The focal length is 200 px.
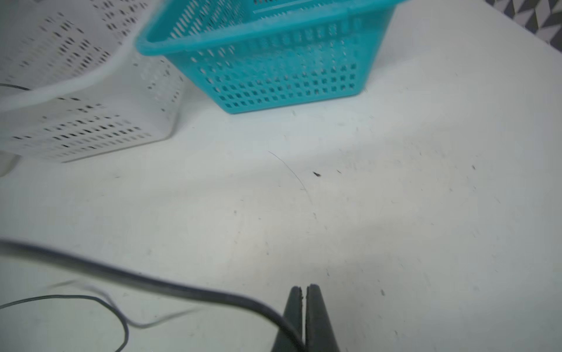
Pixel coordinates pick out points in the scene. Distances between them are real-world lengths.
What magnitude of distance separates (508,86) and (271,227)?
277mm

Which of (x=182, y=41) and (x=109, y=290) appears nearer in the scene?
(x=182, y=41)

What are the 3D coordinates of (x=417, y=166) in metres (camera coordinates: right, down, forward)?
(0.114, -0.013, 0.186)

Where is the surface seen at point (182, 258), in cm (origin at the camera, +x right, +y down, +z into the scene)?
(-11.9, 7.5, 20.2)

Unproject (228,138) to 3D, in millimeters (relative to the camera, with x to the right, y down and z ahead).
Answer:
(-96, -57, 275)

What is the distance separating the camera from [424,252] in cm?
15.3

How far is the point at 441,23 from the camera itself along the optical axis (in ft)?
0.904

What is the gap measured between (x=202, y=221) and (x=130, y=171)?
17.3cm

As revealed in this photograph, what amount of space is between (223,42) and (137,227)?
0.226 meters

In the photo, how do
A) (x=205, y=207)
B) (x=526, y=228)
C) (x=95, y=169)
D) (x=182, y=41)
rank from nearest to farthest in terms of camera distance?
(x=526, y=228)
(x=182, y=41)
(x=205, y=207)
(x=95, y=169)

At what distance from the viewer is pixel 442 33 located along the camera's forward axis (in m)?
0.265

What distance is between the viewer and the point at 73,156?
0.925 ft

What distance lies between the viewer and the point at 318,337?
61mm

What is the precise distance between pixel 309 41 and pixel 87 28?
51.5 cm

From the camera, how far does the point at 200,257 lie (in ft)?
0.645

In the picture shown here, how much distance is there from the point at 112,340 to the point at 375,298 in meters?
0.243

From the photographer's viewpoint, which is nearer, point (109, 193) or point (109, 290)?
point (109, 290)

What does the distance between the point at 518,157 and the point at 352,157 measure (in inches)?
5.36

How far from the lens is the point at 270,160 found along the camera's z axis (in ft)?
0.781

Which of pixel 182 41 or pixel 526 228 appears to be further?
pixel 182 41

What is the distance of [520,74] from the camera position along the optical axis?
20.3 centimetres

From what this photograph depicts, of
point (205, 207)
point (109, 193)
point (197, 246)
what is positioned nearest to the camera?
point (197, 246)

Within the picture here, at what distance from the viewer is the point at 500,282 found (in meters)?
0.133
